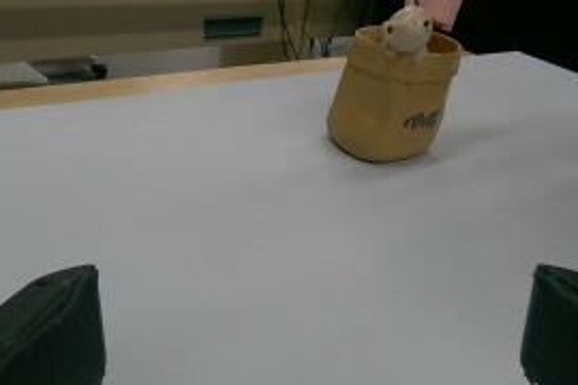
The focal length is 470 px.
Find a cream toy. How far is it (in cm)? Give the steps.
Position in the image: (407, 28)
Edge pixels: (384, 25), (430, 33)
Size in the image = √((430 - 384)² + (33 - 25)²) = 47 px
True size ≈ 2.8 cm
Depth = focal length · true size / size in the image = 470 · 2.8 / 47 = 28.0 cm
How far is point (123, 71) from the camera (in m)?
2.005
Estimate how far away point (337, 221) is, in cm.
27.5
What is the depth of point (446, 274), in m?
0.246
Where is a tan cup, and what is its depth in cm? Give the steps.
Position in the image: (386, 114)
Edge pixels: (340, 77), (444, 110)
Size in the image = √((444 - 340)² + (110 - 77)²) = 109 px
True size ≈ 7.8 cm
Depth = focal length · true size / size in the image = 470 · 7.8 / 109 = 33.6 cm
